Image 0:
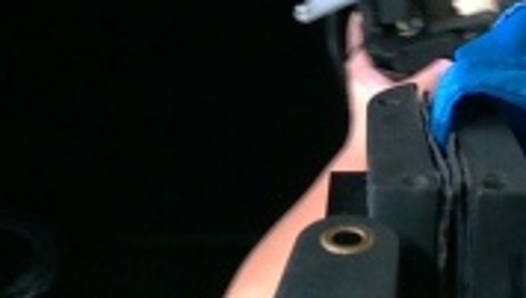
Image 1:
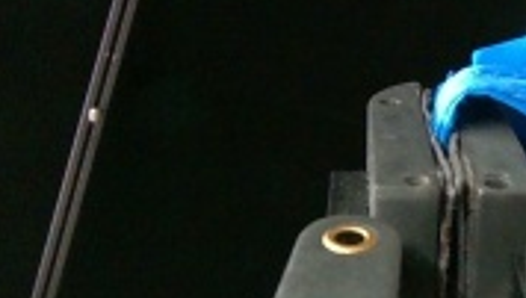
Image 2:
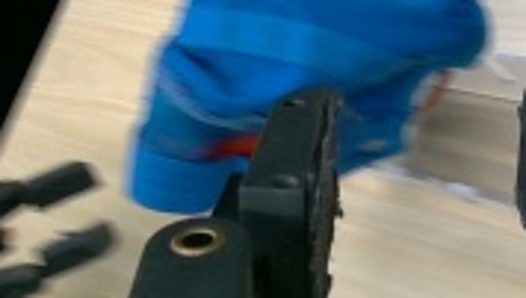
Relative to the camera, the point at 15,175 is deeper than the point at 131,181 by 33.1 cm.
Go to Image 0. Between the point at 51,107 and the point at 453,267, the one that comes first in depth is the point at 453,267.
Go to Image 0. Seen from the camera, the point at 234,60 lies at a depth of 130.2 cm.
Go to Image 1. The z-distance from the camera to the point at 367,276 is 6.7 cm.
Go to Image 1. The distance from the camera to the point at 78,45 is 109.5 cm.
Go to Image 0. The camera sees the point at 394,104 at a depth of 11.7 cm.
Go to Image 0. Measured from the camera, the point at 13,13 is 113.9 cm away.
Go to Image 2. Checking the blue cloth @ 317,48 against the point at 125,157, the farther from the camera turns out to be the point at 125,157.
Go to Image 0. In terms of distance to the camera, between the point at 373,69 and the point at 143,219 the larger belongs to the point at 143,219.
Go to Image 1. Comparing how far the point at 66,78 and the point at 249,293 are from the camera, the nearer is the point at 66,78.
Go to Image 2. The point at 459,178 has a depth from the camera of 34.8 cm.
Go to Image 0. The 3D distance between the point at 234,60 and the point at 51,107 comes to 34.4 cm.
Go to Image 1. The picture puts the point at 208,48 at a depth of 113.1 cm.
